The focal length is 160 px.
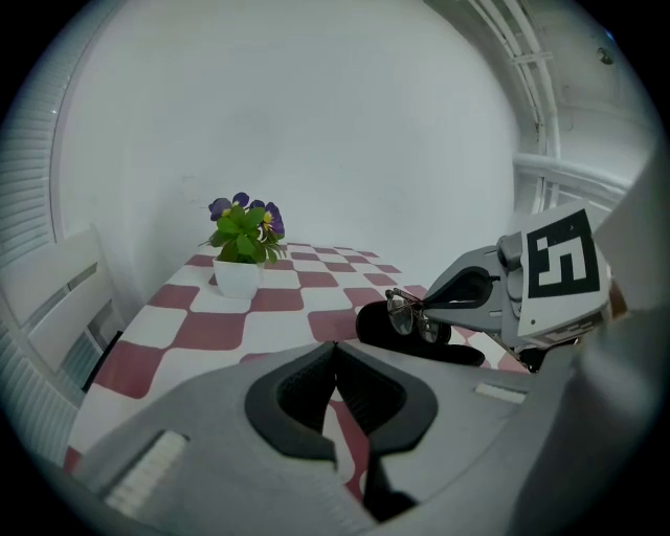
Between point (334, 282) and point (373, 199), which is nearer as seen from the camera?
point (334, 282)

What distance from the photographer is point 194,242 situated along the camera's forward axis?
1.458ft

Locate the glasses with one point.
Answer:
(411,315)

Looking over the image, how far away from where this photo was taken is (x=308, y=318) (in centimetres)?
22.7

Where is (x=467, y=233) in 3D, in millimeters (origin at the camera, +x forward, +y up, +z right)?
(991, 263, 1019)

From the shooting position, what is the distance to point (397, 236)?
2.424 ft

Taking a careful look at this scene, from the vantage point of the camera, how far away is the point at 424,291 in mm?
393

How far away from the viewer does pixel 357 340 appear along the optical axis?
0.658ft

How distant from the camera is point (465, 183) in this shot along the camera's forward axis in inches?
30.63

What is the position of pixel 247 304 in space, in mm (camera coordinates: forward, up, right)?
(224, -56, -133)

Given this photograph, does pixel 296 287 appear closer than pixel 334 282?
Yes

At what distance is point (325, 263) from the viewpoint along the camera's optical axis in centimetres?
44.4

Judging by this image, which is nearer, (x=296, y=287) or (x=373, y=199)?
(x=296, y=287)

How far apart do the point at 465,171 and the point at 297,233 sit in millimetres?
1088

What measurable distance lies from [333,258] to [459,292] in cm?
37.1

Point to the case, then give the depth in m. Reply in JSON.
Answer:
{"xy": [382, 331], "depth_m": 0.199}

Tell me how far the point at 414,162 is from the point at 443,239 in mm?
532

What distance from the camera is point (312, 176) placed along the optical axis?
1.640 feet

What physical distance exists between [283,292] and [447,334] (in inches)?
11.03
